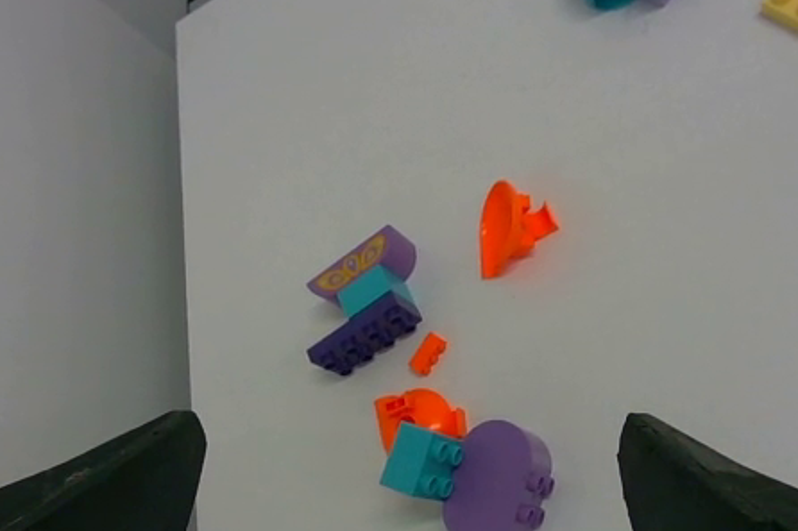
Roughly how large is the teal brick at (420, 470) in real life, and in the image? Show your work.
Physical size ≈ 3.1 cm
Opposite edges: (412, 496), (433, 432)
Size in the image = √((433 - 412)² + (496 - 432)²) = 67 px
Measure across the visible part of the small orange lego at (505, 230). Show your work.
Physical size ≈ 3.8 cm
Opposite edges: (485, 206), (527, 255)
Size in the image = √((527 - 485)² + (255 - 206)²) = 65 px
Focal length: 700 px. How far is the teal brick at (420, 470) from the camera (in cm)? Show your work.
Distance from the camera = focal length × physical size / size in the image = 700 × 3.1 / 67 = 32.4 cm
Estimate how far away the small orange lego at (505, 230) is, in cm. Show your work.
Distance from the camera = focal length × physical size / size in the image = 700 × 3.8 / 65 = 40.9 cm
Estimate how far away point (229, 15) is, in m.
0.590
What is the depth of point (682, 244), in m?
0.359
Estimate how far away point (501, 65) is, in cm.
44.3
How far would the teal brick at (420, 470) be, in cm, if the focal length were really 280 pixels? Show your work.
Distance from the camera = focal length × physical size / size in the image = 280 × 3.1 / 67 = 13.0 cm
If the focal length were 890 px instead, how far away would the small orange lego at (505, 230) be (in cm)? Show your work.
Distance from the camera = focal length × physical size / size in the image = 890 × 3.8 / 65 = 52.0 cm
